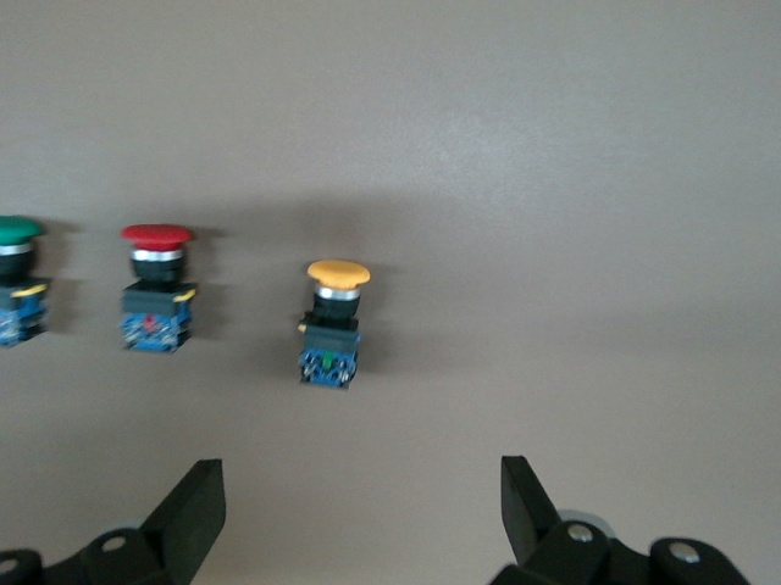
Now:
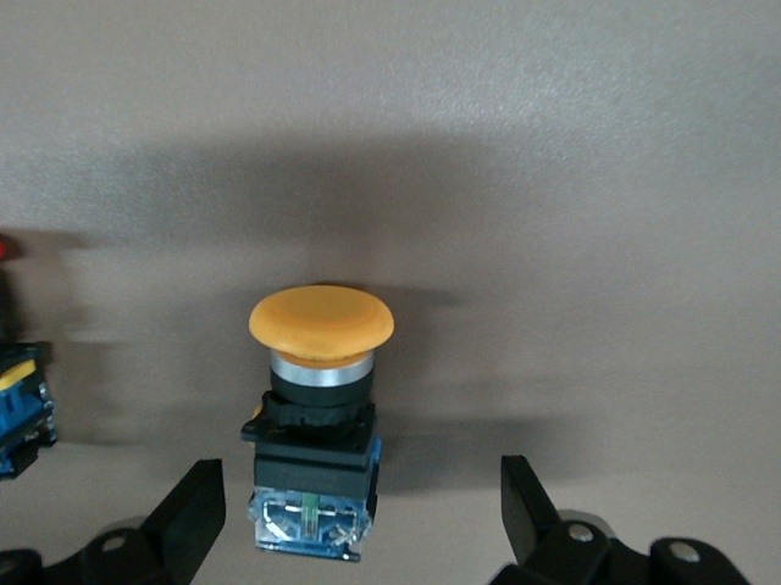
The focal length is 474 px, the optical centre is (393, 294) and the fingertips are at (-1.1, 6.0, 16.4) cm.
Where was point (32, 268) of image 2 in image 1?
[195, 245]
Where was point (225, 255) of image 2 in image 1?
[291, 244]
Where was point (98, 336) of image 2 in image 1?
[222, 281]
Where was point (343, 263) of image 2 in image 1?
[347, 251]
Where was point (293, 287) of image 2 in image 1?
[323, 259]
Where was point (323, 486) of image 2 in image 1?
[334, 348]
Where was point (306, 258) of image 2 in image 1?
[330, 248]
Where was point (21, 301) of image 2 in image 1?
[187, 262]
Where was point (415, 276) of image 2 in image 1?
[380, 258]
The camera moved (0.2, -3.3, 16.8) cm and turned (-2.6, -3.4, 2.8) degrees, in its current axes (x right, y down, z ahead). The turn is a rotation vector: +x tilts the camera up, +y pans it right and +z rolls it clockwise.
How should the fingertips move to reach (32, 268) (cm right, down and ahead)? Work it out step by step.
Match in image 1: (195, 245)
Lens distortion: small
Corrected for the turn = (195, 245) rotated by (2.6, 3.4, -2.8) degrees = (224, 233)
Shift in x = 224 - 32 = 192 px
Pixels from centre = 224 - 393 = -169 px
Depth = (focal length * move right - pixels from centre * move ahead) / shift = (474 * 0.2 - (-169) * 16.8) / 192 = (94.8 - (-2839.2)) / 192 = 2934 / 192 = 15.3 cm
Right of the camera: about -11.8 cm
Down from the camera: about -0.8 cm
From the fingertips = (right, down, depth) - fingertips = (-11.8, -0.8, 15.3) - (-1.1, 6.0, 16.4) = (-10.7, -6.8, -1.1) cm
Between the fingers? no
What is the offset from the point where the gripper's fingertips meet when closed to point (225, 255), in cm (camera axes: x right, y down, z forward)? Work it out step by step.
Match in image 1: (291, 244)
Lens distortion: small
Corrected for the turn = (291, 244) rotated by (2.6, 3.4, -2.8) degrees = (317, 227)
Shift in x = 317 - 225 = 92 px
Pixels from centre = 317 - 393 = -76 px
Depth = (focal length * move right - pixels from centre * move ahead) / shift = (474 * 0.2 - (-76) * 16.8) / 92 = (94.8 - (-1276.8)) / 92 = 1371.6 / 92 = 14.9 cm
Right of the camera = (x - centre x) * depth / focal length = (225 - 393) * 14.9 / 474 = -5.3 cm
Down from the camera = (y - centre y) * depth / focal length = (255 - 294) * 14.9 / 474 = -1.2 cm
From the fingertips = (right, down, depth) - fingertips = (-5.3, -1.2, 14.9) - (-1.1, 6.0, 16.4) = (-4.2, -7.2, -1.5) cm
Between the fingers? no
